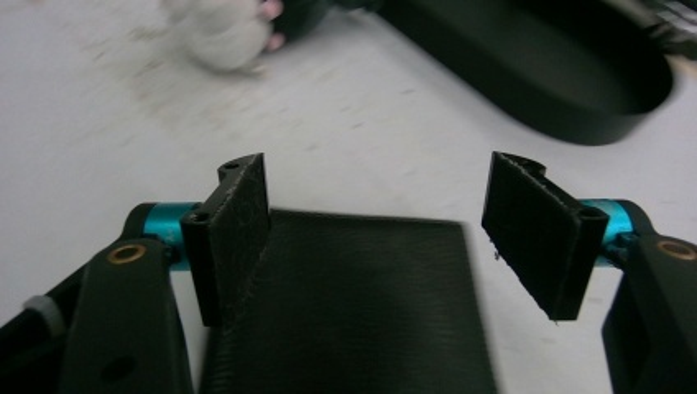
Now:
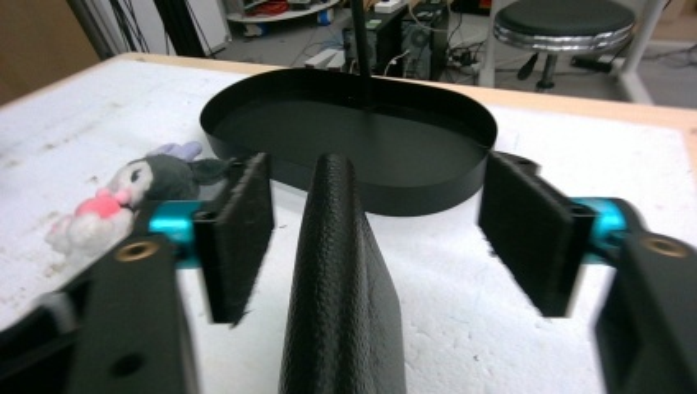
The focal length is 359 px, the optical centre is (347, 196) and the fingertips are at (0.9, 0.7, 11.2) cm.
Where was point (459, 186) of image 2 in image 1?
[600, 128]
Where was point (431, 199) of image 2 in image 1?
[579, 128]
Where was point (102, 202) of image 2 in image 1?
out of view
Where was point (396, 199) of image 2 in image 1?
[546, 113]
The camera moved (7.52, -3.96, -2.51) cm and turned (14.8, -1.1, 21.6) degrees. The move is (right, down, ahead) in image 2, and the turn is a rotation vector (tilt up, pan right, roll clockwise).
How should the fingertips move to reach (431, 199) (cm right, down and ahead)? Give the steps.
In image 1: (579, 128)
Lens distortion: small
Without the rotation = (579, 128) rotated by (-14.8, 1.1, -21.6) degrees = (555, 140)
Parallax in x = 555 − 431 = 124 px
Pixels from centre = 555 − 347 = 208 px
Depth = (focal length × move right − pixels from centre × move ahead) / parallax = (359 × 7.52 − 208 × (-2.51)) / 124 = (2699.68 − (-522.08)) / 124 = 3221.76 / 124 = 26.0 cm
Right of the camera = (x − centre x) × depth / focal length = (431 − 347) × 26.0 / 359 = 6.1 cm
Down from the camera = (y − centre y) × depth / focal length = (199 − 196) × 26.0 / 359 = 0.2 cm
From the fingertips = (right, down, depth) − fingertips = (6.1, 0.2, 26.0) − (0.9, 0.7, 11.2) = (5.2, -0.5, 14.8) cm
Is that point where the fingertips would close? no
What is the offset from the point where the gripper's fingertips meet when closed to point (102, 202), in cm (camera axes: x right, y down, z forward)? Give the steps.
In image 1: out of view, so can't triangulate
Estimated depth ≈ 23.8 cm
Right of the camera ≈ -16.4 cm
Down from the camera ≈ 0.4 cm
From the fingertips = (right, down, depth) − fingertips = (-16.4, 0.4, 23.8) − (0.9, 0.7, 11.2) = (-17.3, -0.3, 12.6) cm
Is that point where the fingertips would close? no
